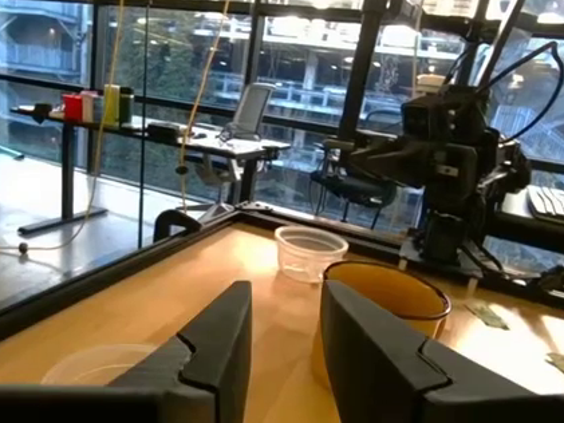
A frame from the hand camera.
1. closer one? the spot at pixel 56,138 / the spot at pixel 385,59
spot at pixel 385,59
2. What is the depth value of the spot at pixel 280,119 (metres)? Roughly is fine. Just the number.
3.4
3. If I'm looking through this camera, how far away is the spot at pixel 168,63 (metres)? Roughly is fine. Just the number.
3.5
4. Estimate depth: the spot at pixel 257,142. Answer in metres. Roughly is fine. Just the number.
2.6
